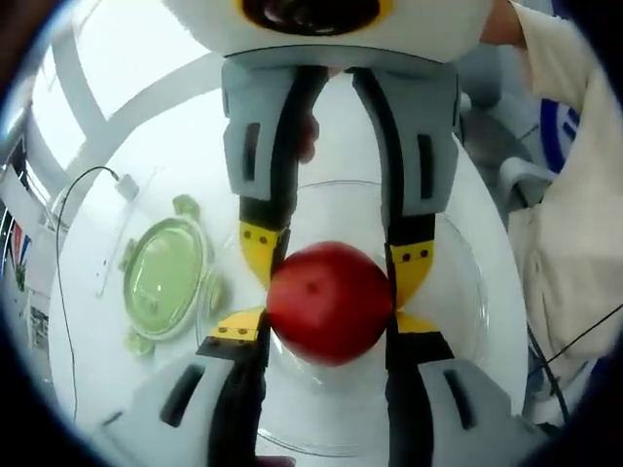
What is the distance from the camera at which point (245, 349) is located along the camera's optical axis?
6.8 cm

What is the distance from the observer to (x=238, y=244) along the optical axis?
19.6cm

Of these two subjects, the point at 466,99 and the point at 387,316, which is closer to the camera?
the point at 387,316

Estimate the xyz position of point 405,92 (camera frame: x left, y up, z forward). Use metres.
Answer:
(-0.033, 0.050, 0.062)

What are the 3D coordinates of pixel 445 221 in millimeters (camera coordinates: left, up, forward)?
(-127, 3, 180)

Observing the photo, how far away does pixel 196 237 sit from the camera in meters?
0.208

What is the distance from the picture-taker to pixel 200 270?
183 millimetres

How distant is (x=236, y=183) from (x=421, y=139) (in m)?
0.090

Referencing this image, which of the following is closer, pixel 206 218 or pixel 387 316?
pixel 387 316

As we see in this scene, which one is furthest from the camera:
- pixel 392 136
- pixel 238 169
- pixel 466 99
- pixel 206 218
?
pixel 466 99

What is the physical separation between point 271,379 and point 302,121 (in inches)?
7.00

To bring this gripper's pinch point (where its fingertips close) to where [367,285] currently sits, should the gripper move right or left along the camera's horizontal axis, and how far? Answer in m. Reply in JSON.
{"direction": "right", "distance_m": 0.027}

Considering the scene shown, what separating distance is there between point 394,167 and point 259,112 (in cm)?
6.5

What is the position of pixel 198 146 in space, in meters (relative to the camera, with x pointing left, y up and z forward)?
(0.239, 0.153, 0.335)

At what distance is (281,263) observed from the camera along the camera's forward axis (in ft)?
0.404

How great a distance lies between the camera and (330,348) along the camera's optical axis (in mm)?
89

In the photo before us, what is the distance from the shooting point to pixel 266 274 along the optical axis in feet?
0.401

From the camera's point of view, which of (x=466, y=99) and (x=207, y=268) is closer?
(x=207, y=268)

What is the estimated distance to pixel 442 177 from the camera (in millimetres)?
78

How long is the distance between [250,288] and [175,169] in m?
0.290

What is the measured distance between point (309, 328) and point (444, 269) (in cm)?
13.2

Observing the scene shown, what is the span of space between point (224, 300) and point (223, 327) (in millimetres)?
94

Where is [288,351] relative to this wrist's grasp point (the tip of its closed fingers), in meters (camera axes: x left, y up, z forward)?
(0.022, -0.050, 0.013)

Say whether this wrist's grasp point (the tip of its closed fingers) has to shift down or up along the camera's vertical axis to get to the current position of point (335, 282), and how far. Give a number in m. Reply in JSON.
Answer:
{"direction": "up", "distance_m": 0.021}

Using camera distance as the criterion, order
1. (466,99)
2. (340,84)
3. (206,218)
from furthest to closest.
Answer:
1. (466,99)
2. (340,84)
3. (206,218)

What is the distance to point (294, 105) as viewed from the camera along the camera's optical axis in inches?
3.16

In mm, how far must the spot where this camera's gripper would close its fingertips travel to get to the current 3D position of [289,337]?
33
